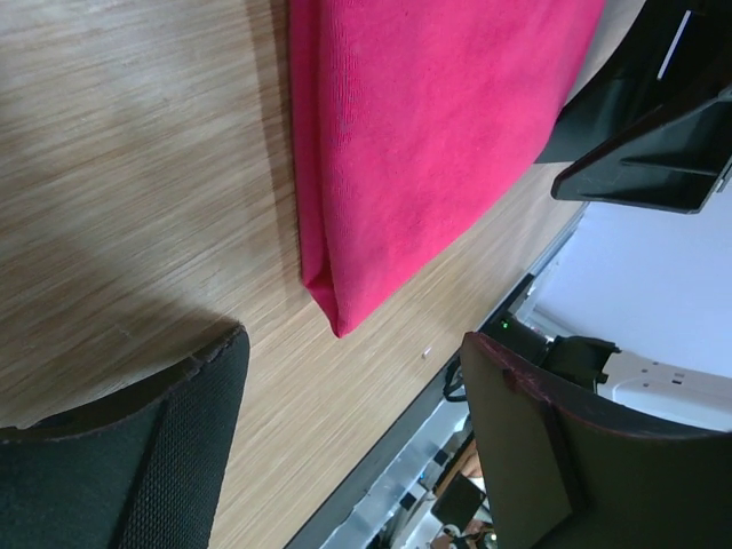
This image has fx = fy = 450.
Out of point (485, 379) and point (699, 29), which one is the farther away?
point (699, 29)
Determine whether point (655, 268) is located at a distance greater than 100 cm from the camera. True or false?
false
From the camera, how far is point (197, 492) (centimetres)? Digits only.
10
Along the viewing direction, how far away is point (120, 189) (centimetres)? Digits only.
9
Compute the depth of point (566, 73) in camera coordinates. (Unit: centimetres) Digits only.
23
